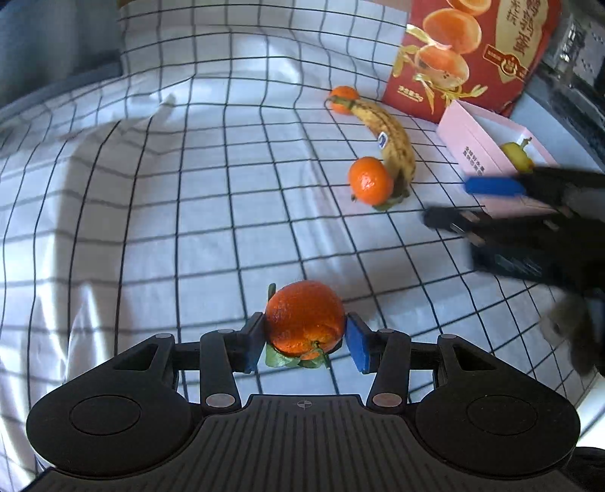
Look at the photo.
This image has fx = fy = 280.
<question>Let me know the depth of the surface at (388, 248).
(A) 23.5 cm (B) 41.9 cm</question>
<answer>A</answer>
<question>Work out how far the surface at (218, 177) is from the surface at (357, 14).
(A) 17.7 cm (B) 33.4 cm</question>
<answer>B</answer>
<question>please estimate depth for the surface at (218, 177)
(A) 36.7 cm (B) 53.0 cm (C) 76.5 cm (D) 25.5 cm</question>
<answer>D</answer>
